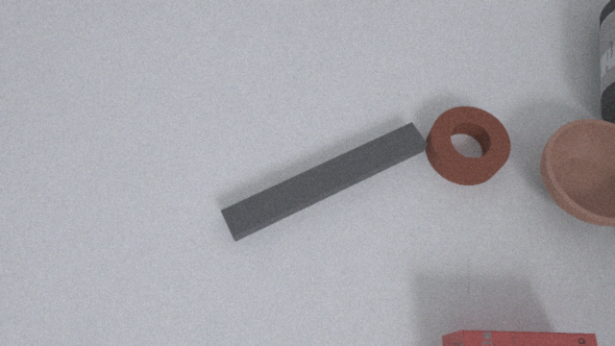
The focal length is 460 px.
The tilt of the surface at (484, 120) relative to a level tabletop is 0 degrees.
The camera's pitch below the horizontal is 66 degrees.
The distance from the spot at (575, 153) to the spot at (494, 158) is 74 millimeters.
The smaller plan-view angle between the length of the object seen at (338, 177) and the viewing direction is 60 degrees.
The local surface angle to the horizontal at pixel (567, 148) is 46 degrees.
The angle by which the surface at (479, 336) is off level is 1 degree.
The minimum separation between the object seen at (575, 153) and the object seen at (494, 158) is 22 millimeters.
